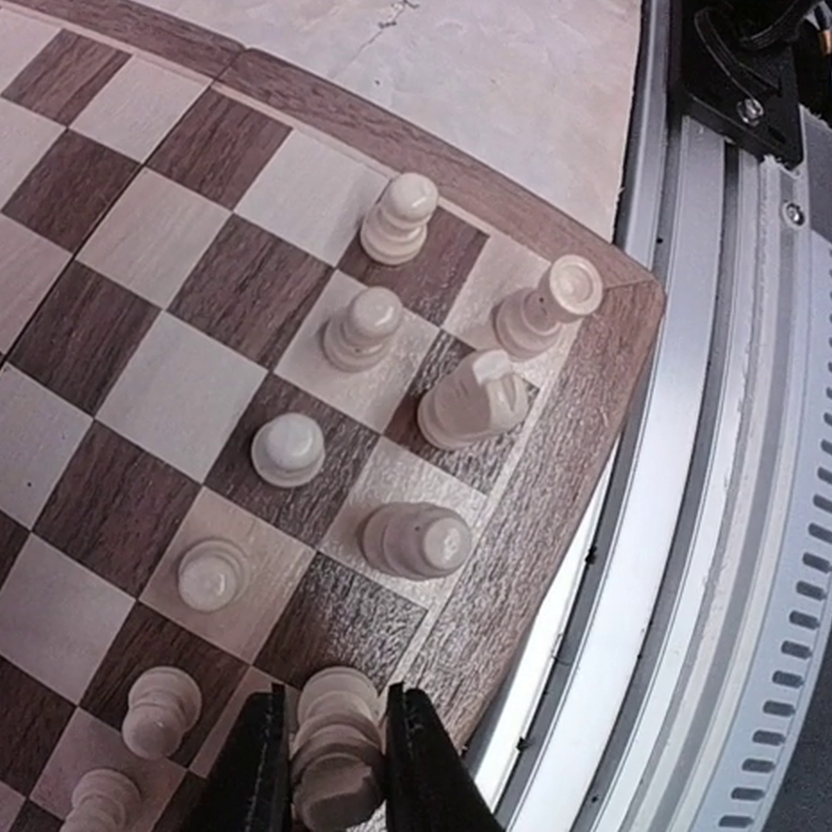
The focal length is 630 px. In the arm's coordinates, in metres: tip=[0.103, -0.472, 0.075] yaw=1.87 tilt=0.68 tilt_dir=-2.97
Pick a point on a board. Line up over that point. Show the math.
Board: at (58, 247)
Spot straight below the gripper: (334, 716)
Gap right in the picture ≈ -0.065 m
Gap up in the picture ≈ 0.102 m
Picture right, in the arm's axes = (cos(yaw), sin(yaw)) = (cos(1.87), sin(1.87)) = (-0.295, 0.956)
Picture up, in the arm's axes = (-sin(yaw), cos(yaw)) = (-0.956, -0.295)
Move = gap right × picture right + gap up × picture up = -0.065 × (-0.295, 0.956) + 0.102 × (-0.956, -0.295) = (-0.078, -0.092) m
Goal = tip + move = (0.103, -0.472) + (-0.078, -0.092) = (0.025, -0.564) m
Distance to move = √((-0.078)² + (-0.092)²) = 0.121 m
Lined up before moving (within 0.02 m)? 0.121 ≥ 0.02, so no
